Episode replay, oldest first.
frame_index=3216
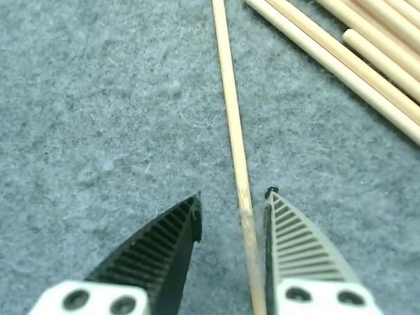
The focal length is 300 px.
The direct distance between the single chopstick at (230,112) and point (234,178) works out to 31 mm.
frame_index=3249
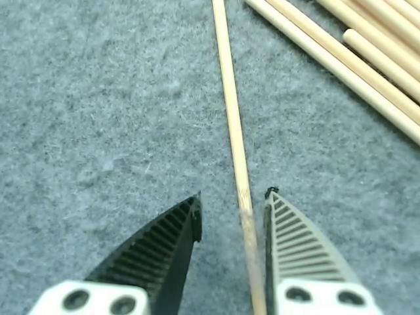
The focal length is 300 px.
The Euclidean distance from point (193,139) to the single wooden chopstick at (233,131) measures 19 mm.
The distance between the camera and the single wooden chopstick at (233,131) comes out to 138 mm.
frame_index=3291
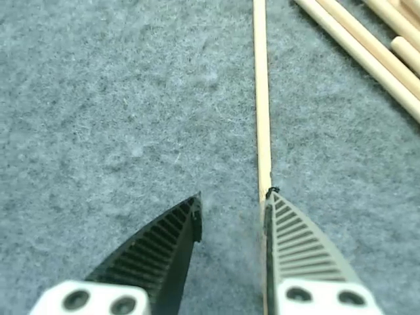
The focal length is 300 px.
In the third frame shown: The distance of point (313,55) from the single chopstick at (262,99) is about 31 mm.
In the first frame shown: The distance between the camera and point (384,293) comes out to 122 mm.
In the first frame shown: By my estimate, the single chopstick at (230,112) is 138 mm from the camera.
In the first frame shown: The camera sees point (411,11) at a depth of 127 mm.
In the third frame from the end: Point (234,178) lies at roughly 136 mm from the camera.
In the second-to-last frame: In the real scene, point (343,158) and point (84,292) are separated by 111 mm, point to point.
